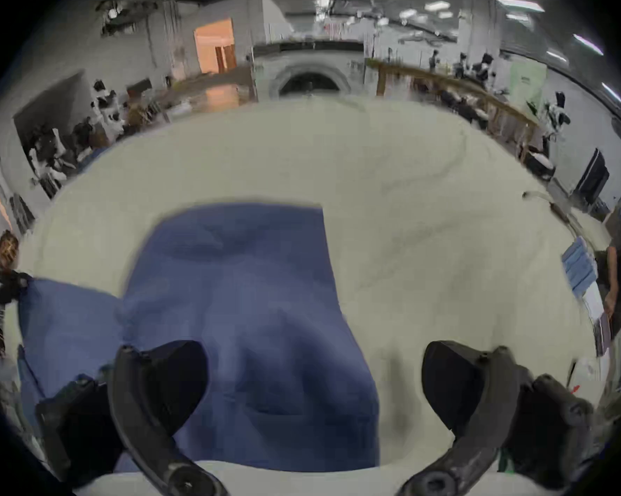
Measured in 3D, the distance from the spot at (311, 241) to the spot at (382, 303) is 75 mm.
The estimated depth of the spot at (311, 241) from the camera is 166 mm.
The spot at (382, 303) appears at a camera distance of 136 mm.
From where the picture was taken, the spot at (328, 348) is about 112 mm away.
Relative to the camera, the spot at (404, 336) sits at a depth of 121 mm.
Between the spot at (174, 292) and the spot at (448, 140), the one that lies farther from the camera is the spot at (448, 140).
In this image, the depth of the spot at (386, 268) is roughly 153 mm.
